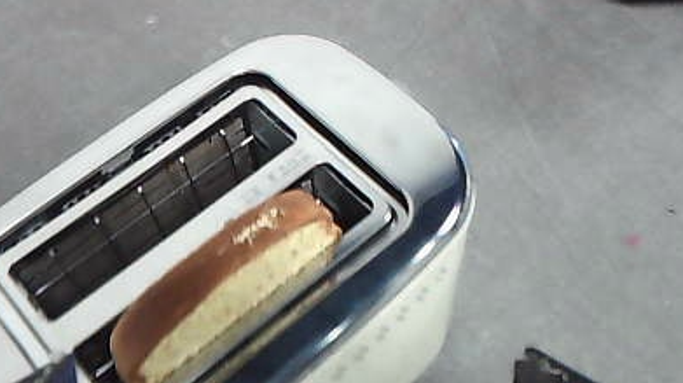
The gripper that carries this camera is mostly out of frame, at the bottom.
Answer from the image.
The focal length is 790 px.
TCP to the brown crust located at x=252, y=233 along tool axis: 6.2 inches
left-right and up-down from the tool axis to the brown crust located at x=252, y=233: 0.7 inches to the left, 1.4 inches down
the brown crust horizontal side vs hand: left
